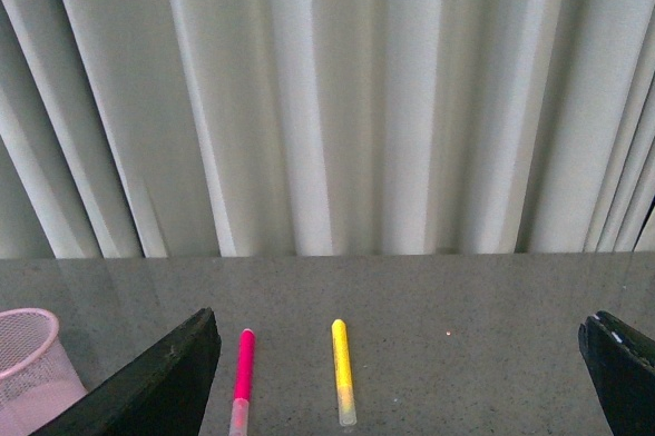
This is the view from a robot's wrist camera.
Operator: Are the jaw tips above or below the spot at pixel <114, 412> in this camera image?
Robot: above
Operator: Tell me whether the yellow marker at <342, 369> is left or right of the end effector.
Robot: left
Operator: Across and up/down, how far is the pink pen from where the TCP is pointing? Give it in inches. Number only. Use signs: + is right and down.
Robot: [-4.8, +11.2]
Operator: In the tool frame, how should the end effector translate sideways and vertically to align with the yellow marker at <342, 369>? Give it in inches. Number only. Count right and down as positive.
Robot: [-0.9, +11.2]
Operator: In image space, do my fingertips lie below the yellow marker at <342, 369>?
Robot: no
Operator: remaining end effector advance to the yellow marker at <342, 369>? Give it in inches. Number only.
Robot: 9.5
